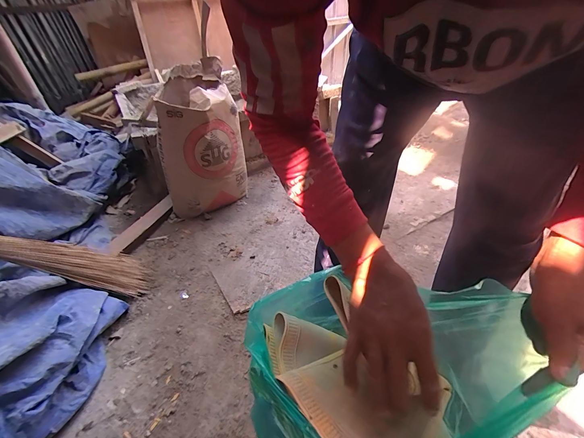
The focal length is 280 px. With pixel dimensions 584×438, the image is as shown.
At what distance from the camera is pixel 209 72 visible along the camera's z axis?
3.663 feet

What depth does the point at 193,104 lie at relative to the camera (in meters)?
0.97

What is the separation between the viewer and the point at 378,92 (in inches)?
18.49

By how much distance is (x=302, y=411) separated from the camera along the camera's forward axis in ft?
1.14

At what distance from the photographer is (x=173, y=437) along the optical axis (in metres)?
0.60

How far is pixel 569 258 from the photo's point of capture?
11.78 inches

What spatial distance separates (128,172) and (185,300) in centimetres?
86.4

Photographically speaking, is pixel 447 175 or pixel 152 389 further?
pixel 447 175

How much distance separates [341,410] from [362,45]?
21.94 inches

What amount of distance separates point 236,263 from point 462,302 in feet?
2.42

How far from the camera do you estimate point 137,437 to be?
0.60 metres

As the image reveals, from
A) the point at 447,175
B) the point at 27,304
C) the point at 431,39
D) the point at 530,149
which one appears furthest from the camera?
the point at 447,175

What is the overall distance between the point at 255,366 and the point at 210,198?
0.87 m

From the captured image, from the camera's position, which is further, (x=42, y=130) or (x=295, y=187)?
(x=42, y=130)

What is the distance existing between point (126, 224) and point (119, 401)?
0.81m

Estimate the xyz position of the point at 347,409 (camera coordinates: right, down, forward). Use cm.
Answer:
(7.5, 25.9, 37.9)

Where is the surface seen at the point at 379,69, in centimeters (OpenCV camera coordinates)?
(14.1, -24.2, 45.1)

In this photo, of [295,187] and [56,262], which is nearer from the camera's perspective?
[295,187]

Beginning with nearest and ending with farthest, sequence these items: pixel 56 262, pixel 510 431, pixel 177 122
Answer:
1. pixel 510 431
2. pixel 56 262
3. pixel 177 122

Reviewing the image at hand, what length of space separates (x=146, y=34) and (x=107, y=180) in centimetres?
159.9

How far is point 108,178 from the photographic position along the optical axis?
128.1 cm

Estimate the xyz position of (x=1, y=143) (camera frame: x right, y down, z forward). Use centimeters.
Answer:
(-111.5, -29.0, 107.3)

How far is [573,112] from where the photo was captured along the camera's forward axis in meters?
0.40
